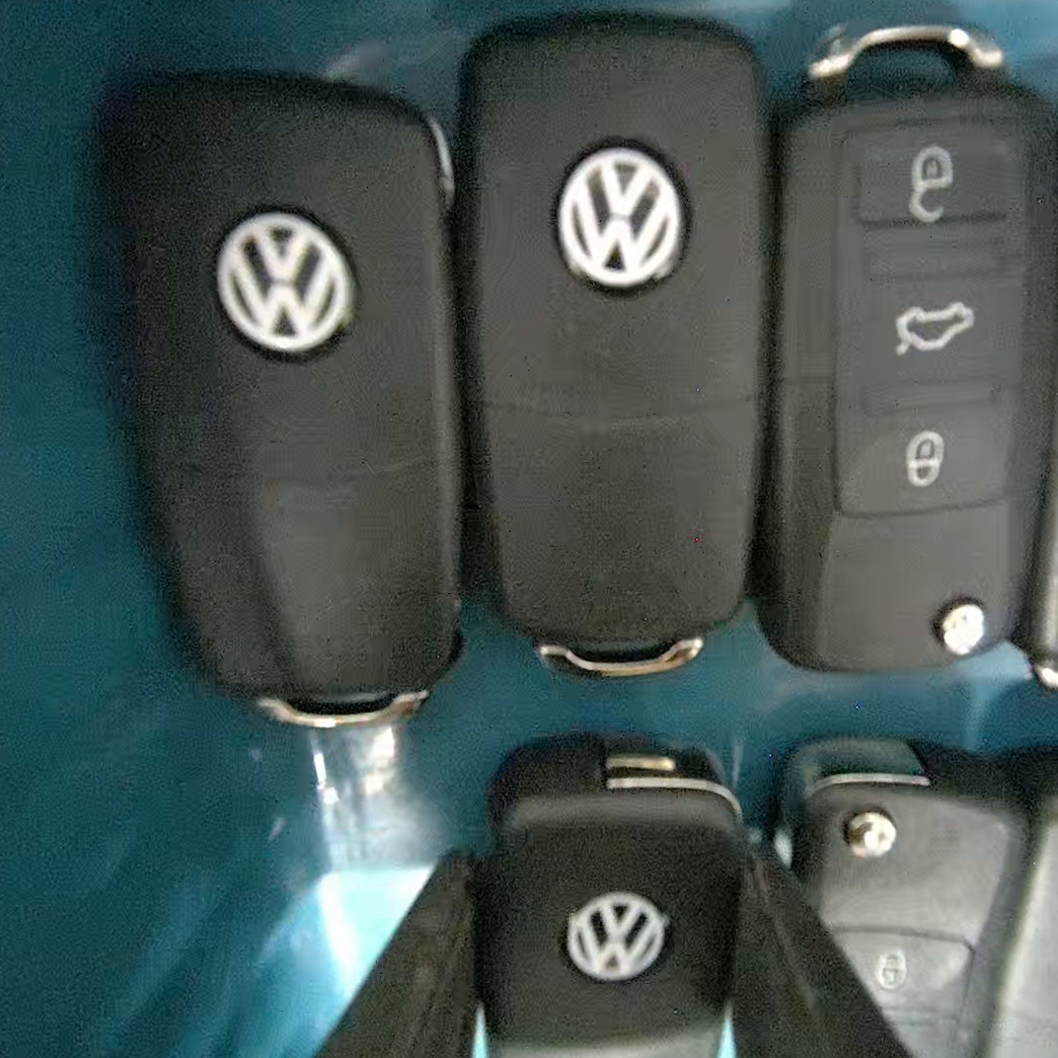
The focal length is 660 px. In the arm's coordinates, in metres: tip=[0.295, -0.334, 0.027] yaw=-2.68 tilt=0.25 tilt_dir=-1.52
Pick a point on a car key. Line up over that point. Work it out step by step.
Car key: at (617, 1019)
Where the gripper would land: (593, 887)
Gap right in the picture ≈ 0.002 m
Gap up in the picture ≈ -0.009 m
Picture right, in the arm's axes = (cos(yaw), sin(yaw)) = (cos(-2.68), sin(-2.68)) = (-0.895, -0.445)
Picture up, in the arm's axes = (-sin(yaw), cos(yaw)) = (0.445, -0.895)
Move = gap right × picture right + gap up × picture up = 0.002 × (-0.895, -0.445) + (-0.009) × (0.445, -0.895) = (-0.006, 0.007) m
Target = tip + move = (0.295, -0.334) + (-0.006, 0.007) = (0.289, -0.327) m
Distance to move = √((-0.006)² + 0.007²) = 0.009 m
Lined up already (within 0.02 m)? 0.009 < 0.02, so yes
